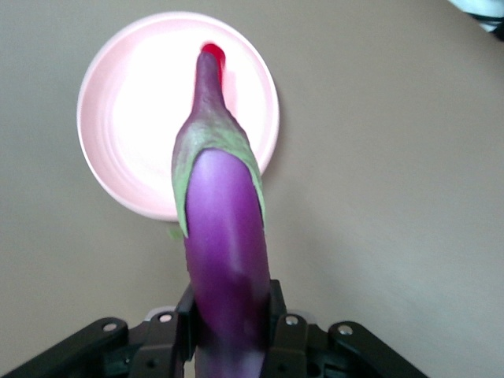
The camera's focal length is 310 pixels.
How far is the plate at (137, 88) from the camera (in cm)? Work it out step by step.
True size: about 19.4 cm
Edge pixels: (86, 159), (263, 61)
Size in the image = sqrt((263 - 86)^2 + (159 - 61)^2) = 202 px
Depth = focal length * true size / size in the image = 310 * 19.4 / 202 = 29.8 cm
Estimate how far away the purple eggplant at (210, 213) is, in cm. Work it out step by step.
True size: about 3.6 cm
Edge pixels: (178, 218), (263, 207)
Size in the image = sqrt((263 - 178)^2 + (218 - 207)^2) = 86 px
Depth = focal length * true size / size in the image = 310 * 3.6 / 86 = 13.0 cm
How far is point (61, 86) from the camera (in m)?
0.329
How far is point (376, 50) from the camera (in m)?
0.303
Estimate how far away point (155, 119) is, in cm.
31.4
